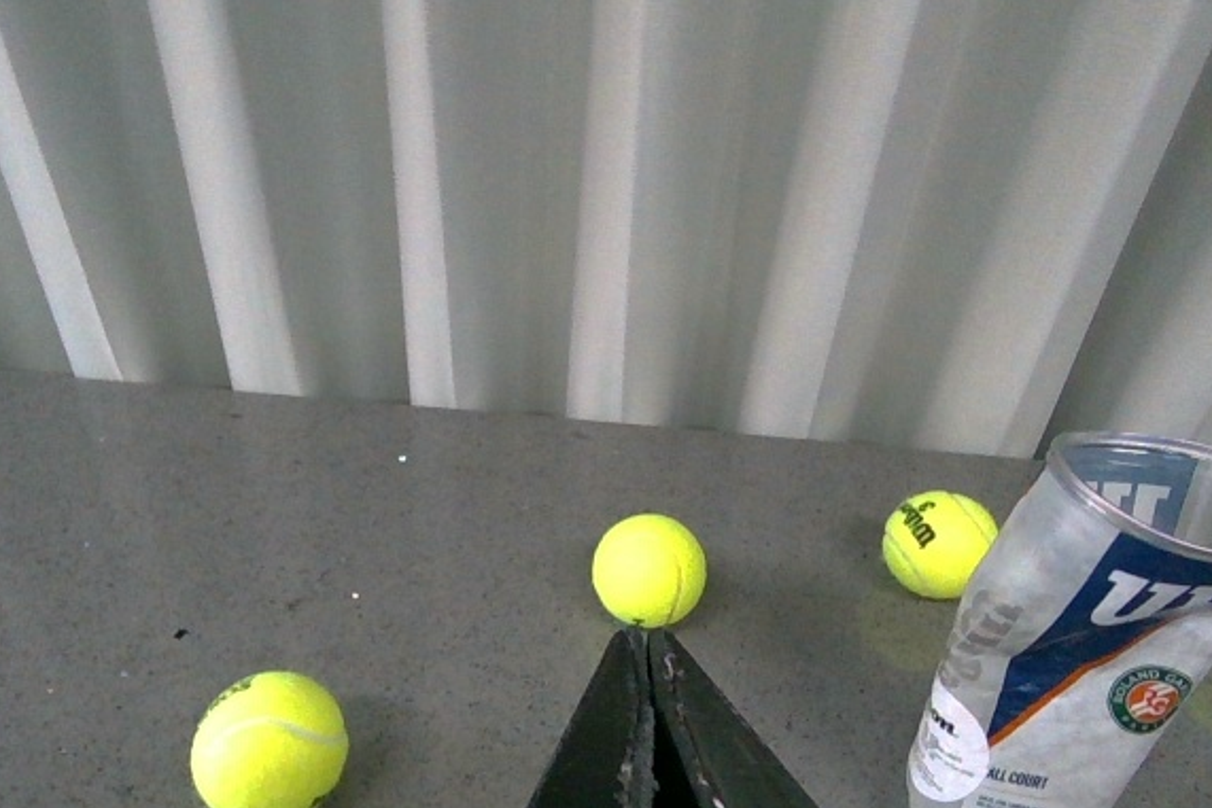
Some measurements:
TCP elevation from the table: 27.6 centimeters
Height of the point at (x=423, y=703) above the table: 0.0 centimeters
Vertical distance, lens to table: 34.9 centimeters
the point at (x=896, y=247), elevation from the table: 16.7 centimeters
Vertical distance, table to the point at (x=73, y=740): 0.0 centimeters
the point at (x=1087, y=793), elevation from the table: 6.7 centimeters
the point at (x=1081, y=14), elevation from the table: 32.4 centimeters
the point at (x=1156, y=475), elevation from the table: 18.9 centimeters
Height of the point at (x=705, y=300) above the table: 11.0 centimeters
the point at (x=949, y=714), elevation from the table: 8.7 centimeters
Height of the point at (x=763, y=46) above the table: 29.4 centimeters
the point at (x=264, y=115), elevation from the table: 23.1 centimeters
